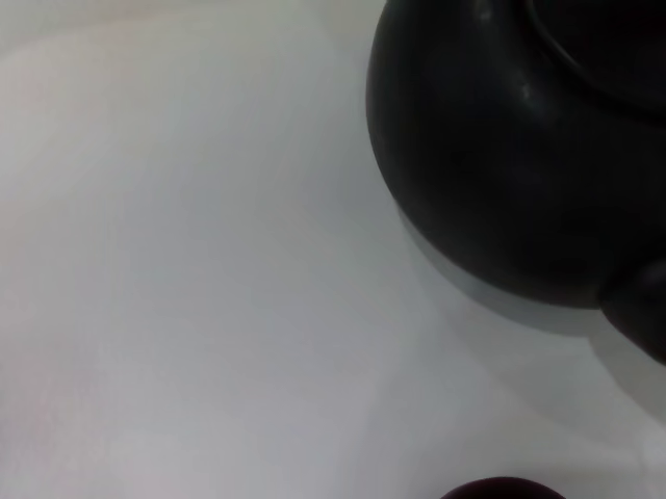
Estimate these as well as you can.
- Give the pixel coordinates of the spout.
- column 640, row 313
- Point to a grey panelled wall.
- I can't spot any grey panelled wall.
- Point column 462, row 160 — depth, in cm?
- Approximately 15.9 cm.
